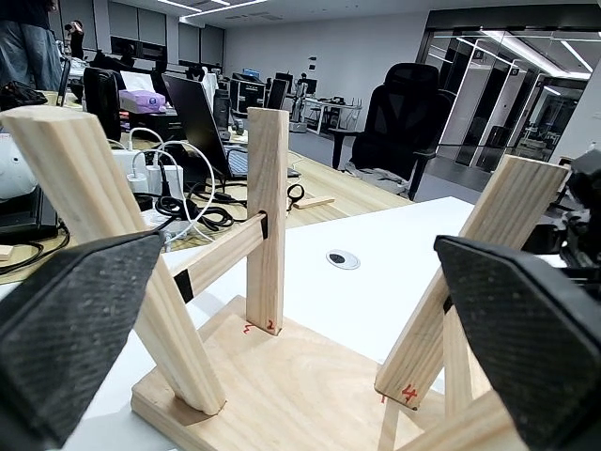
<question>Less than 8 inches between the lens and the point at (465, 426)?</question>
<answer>Yep.</answer>
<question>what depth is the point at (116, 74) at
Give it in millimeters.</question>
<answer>Close to 894 millimeters.</answer>
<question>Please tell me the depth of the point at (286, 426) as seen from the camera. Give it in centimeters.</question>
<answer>About 20.5 centimeters.</answer>
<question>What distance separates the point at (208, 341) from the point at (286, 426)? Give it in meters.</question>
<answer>I'd say 0.100 meters.</answer>
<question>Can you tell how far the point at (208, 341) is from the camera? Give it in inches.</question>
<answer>10.2 inches from the camera.</answer>
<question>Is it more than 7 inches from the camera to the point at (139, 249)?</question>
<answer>Nope.</answer>
